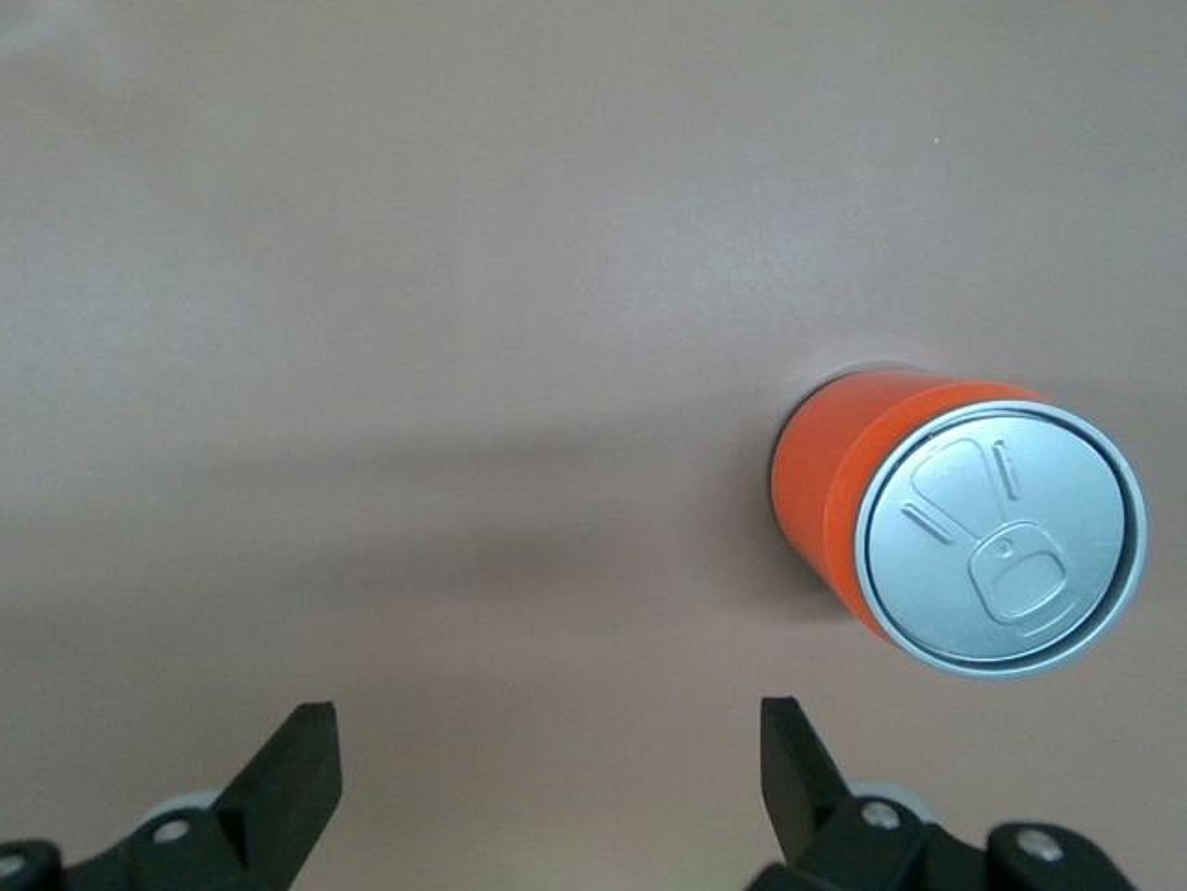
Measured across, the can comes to 16.5 cm.
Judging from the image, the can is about 25.4 cm long.
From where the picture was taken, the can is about 41.6 cm away.
